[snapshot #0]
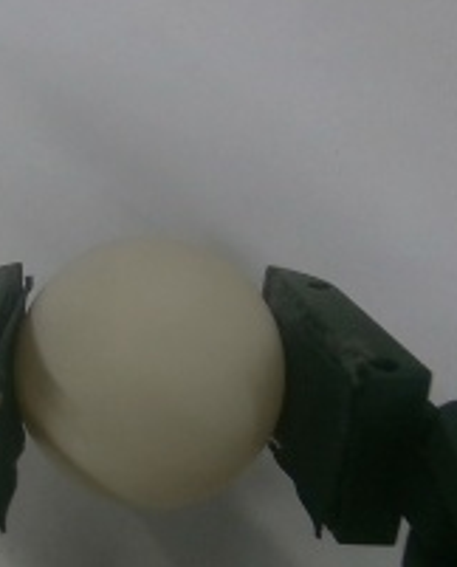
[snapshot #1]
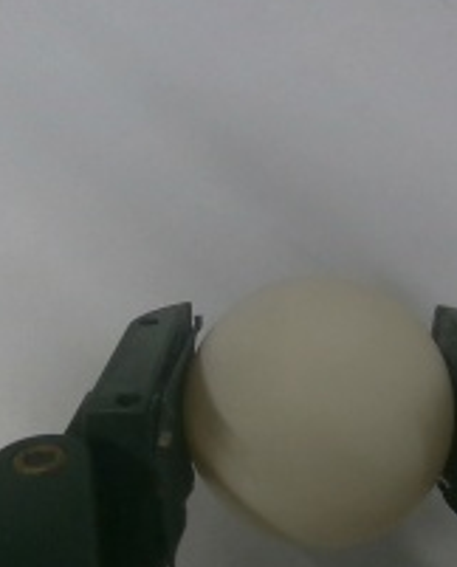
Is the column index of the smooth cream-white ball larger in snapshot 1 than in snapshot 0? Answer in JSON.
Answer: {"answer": "yes"}
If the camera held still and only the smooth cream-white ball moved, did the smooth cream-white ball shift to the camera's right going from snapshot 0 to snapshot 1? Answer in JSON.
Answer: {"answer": "yes"}
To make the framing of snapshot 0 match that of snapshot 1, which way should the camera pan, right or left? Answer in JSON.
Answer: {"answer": "left"}
